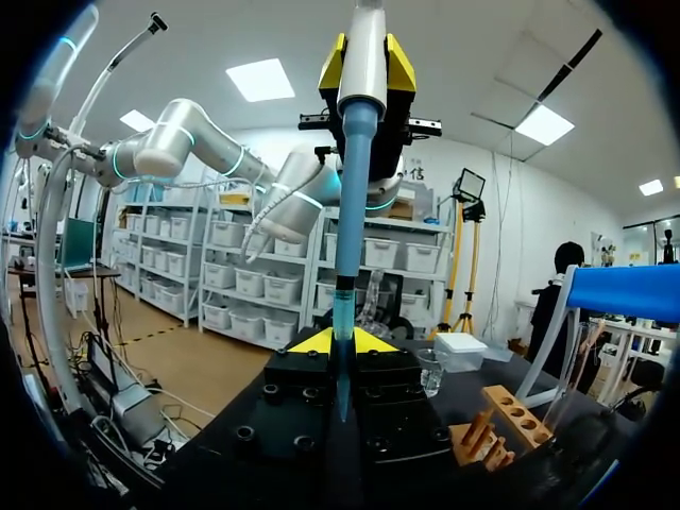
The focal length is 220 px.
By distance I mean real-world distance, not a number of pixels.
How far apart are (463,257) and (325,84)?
8.130 ft

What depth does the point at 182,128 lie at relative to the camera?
339mm

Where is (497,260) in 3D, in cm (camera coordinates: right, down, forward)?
(179.3, 14.3, 217.4)

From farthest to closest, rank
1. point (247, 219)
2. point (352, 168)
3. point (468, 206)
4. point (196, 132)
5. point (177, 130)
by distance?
point (247, 219)
point (468, 206)
point (196, 132)
point (177, 130)
point (352, 168)

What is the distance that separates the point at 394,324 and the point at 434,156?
1961 millimetres

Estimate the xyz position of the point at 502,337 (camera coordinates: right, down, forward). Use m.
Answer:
(1.929, 1.085, 2.082)

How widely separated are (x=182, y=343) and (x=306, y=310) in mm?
1274

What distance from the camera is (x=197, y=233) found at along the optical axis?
2.112m

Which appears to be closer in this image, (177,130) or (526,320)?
(177,130)

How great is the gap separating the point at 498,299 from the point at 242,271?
9.105 ft

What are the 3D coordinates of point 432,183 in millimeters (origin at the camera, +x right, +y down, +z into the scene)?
(1004, -739, 2325)

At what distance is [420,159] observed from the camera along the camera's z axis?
7.749 feet

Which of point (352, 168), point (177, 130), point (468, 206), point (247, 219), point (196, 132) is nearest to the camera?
point (352, 168)

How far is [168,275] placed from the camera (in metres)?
2.002

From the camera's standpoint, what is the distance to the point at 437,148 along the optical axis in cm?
235.4

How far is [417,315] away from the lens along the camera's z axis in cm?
175.5

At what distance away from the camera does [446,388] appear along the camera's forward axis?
0.356m

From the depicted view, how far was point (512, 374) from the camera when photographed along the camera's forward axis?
0.363 meters

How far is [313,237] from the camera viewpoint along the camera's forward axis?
6.142ft

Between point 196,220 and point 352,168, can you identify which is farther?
point 196,220

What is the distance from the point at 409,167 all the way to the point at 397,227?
86.5 cm

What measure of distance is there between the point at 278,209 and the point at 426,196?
89.71 inches
